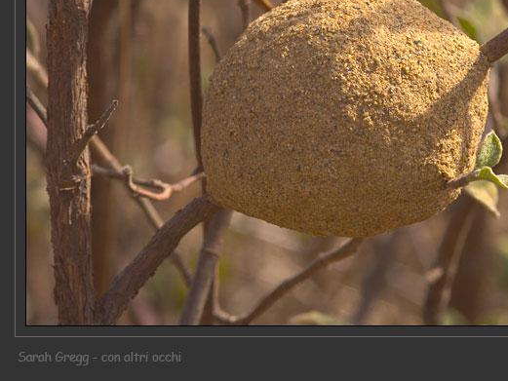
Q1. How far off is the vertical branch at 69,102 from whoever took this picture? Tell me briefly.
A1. 19.9 cm, roughly.

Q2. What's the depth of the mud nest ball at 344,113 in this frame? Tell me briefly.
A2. 18.3 cm from the camera.

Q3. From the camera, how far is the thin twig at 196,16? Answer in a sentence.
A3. The depth is 21.8 cm.

